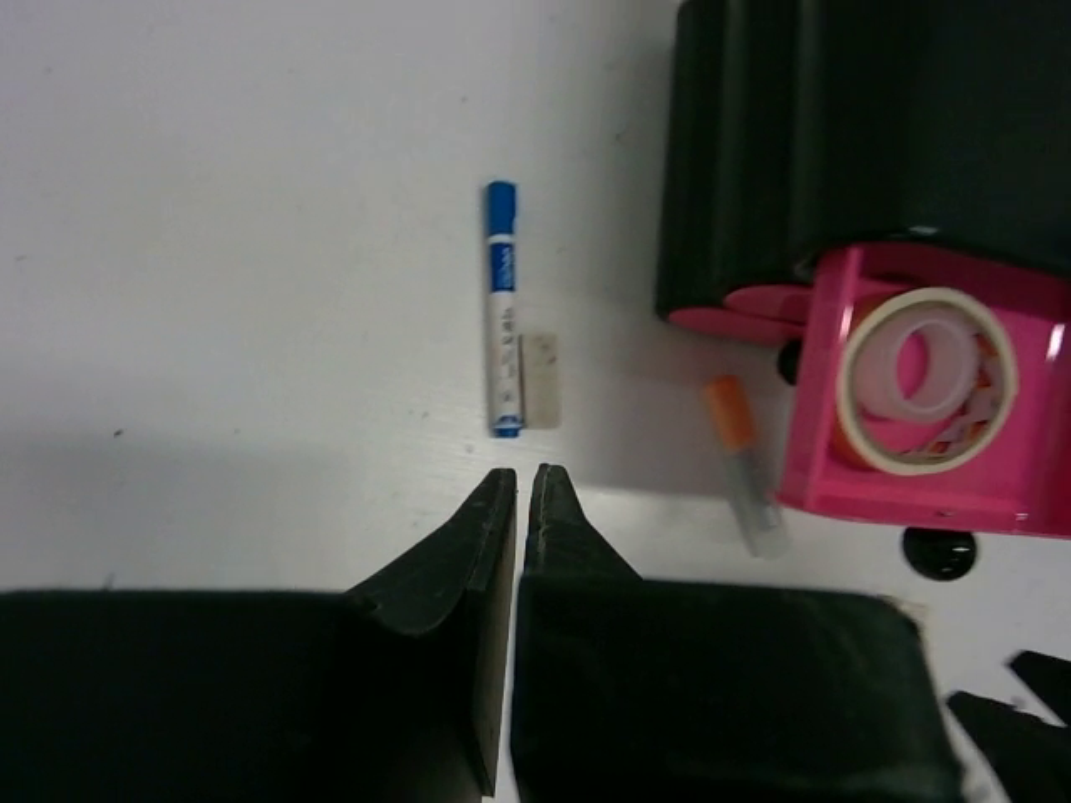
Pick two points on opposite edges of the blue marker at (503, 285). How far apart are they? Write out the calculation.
Real size ~ 14.2 cm
Edge pixels: (501, 181), (507, 437)
Size in the image = sqrt((507 - 501)**2 + (437 - 181)**2) = 256 px
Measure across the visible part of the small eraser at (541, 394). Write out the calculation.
Real size ~ 5.3 cm
Edge pixels: (538, 333), (543, 428)
Size in the image = sqrt((543 - 538)**2 + (428 - 333)**2) = 95 px
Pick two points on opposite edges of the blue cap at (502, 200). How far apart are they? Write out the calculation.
Real size ~ 2.9 cm
Edge pixels: (502, 181), (502, 233)
Size in the image = 233 - 181 = 52 px
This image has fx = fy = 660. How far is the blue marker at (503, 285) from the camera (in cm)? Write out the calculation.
Depth = focal length * real size / size in the image = 660 * 14.2 / 256 = 36.6 cm
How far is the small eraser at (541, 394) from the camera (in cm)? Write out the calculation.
Depth = focal length * real size / size in the image = 660 * 5.3 / 95 = 36.8 cm
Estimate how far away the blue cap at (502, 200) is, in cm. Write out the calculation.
Depth = focal length * real size / size in the image = 660 * 2.9 / 52 = 36.8 cm
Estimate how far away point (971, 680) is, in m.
0.459
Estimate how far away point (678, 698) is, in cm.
3.1
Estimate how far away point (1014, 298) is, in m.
0.292
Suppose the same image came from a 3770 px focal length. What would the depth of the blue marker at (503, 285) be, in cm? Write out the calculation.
Depth = focal length * real size / size in the image = 3770 * 14.2 / 256 = 209.1 cm
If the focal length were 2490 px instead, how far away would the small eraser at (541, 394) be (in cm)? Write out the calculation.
Depth = focal length * real size / size in the image = 2490 * 5.3 / 95 = 138.9 cm
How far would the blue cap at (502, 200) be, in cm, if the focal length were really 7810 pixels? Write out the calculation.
Depth = focal length * real size / size in the image = 7810 * 2.9 / 52 = 435.6 cm
